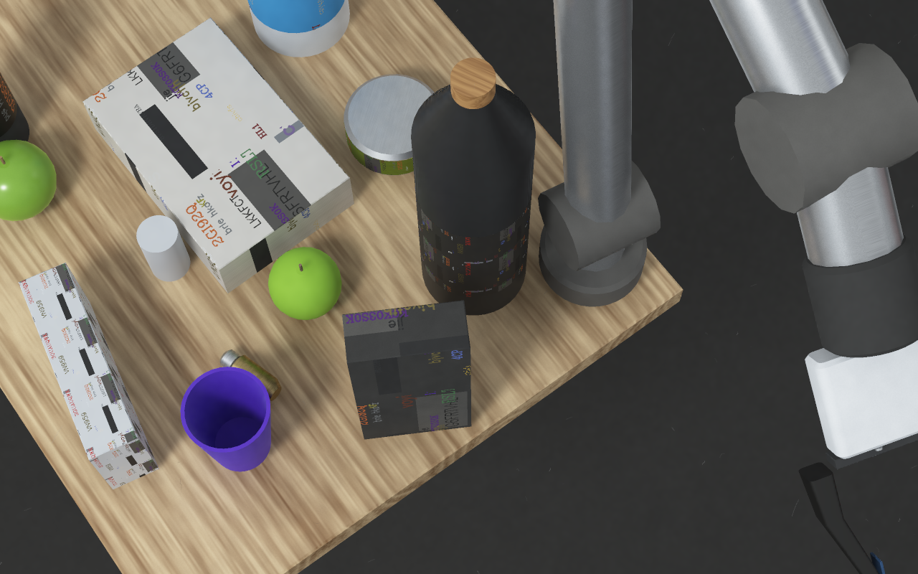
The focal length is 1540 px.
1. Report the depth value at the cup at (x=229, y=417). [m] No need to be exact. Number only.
1.2
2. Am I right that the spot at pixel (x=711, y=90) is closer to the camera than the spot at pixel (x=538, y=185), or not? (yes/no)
no
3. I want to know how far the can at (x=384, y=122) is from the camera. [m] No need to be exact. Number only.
1.3
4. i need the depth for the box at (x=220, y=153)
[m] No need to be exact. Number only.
1.3
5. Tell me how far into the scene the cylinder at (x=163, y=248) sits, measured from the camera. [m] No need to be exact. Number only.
1.2
